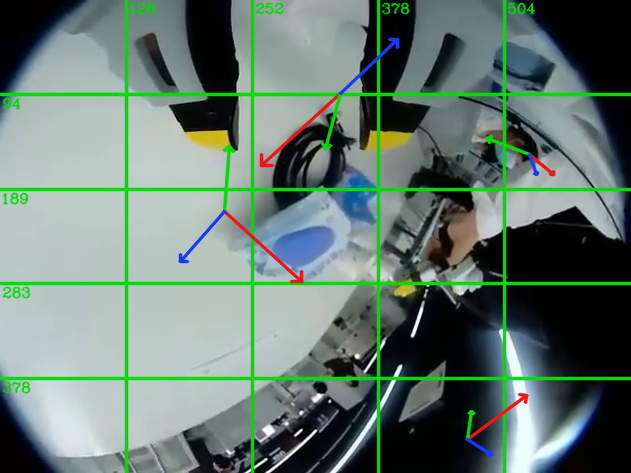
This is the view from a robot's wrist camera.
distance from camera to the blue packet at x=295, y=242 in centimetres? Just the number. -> 23.7
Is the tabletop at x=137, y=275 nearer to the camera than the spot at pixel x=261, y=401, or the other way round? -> tabletop at x=137, y=275
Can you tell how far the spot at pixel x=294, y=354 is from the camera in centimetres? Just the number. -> 81.2
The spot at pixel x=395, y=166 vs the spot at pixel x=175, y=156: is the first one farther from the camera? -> yes
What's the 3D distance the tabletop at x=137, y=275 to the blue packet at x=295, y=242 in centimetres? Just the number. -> 17.1
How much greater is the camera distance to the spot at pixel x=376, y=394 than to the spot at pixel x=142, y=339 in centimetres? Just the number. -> 339.2
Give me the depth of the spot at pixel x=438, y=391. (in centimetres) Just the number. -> 198.1
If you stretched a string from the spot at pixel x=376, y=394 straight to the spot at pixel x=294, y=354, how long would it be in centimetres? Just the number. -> 436.7
